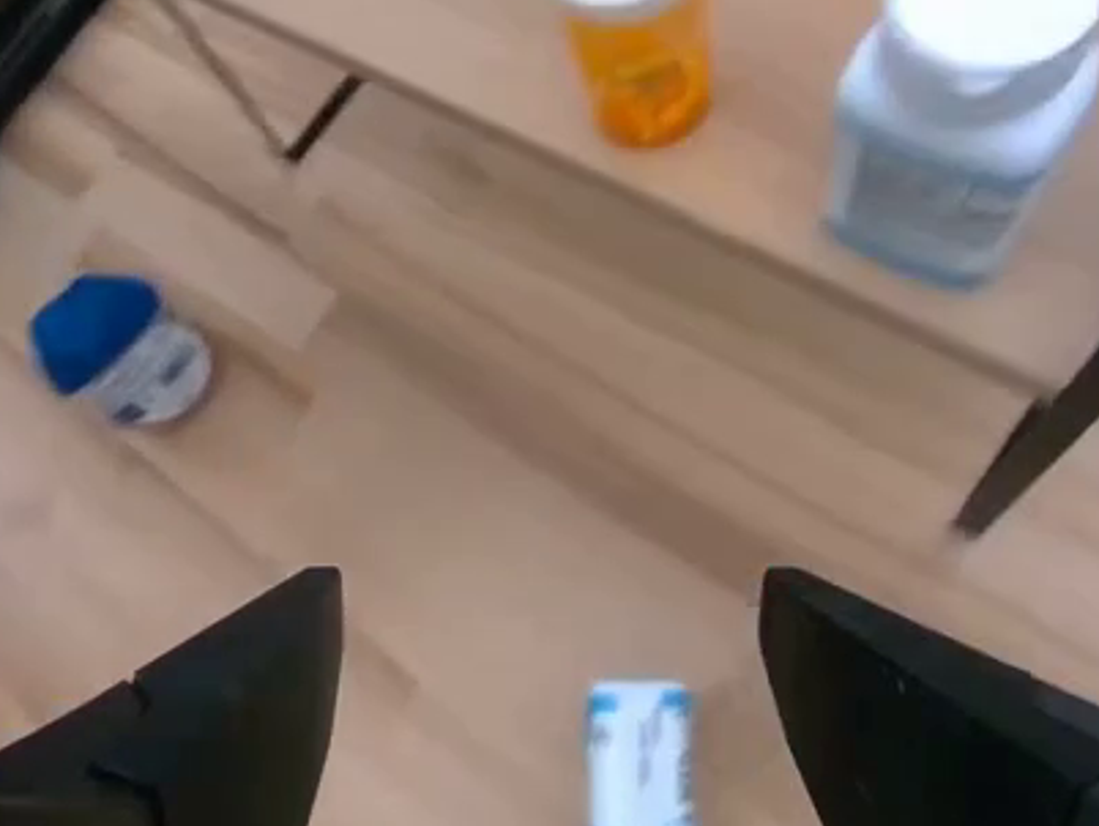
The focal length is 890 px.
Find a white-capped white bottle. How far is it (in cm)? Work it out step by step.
Pixel: (971, 77)
Opposite edges: (862, 43), (1067, 143)
Apparent size = sqrt((1067 - 862)^2 + (143 - 43)^2) = 228 px
Physical size ≈ 4.8 cm
Distance from the camera = focal length * physical size / apparent size = 890 * 4.8 / 228 = 18.7 cm
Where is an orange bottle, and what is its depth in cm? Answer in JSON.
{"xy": [662, 1], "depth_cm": 22.3}
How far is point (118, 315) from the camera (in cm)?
41.1
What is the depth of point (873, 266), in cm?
24.9
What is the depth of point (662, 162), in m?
0.280
